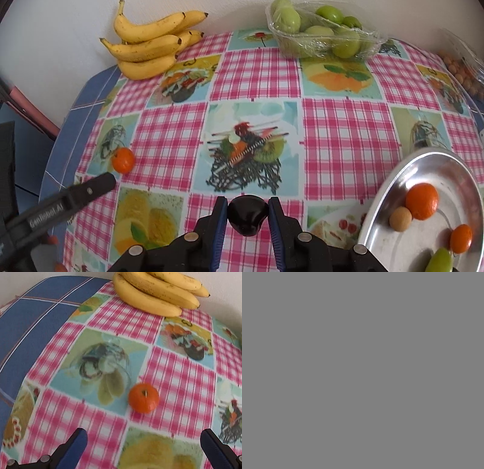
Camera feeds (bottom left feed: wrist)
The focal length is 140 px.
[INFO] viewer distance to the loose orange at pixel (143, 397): 148 mm
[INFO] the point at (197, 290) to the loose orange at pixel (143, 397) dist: 277 mm
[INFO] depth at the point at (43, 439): 141 mm
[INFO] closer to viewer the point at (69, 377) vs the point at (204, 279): The point at (69, 377)
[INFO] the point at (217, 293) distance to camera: 250 mm
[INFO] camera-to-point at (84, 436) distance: 100 mm
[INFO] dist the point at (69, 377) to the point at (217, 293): 383 mm
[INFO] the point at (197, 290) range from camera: 242 mm
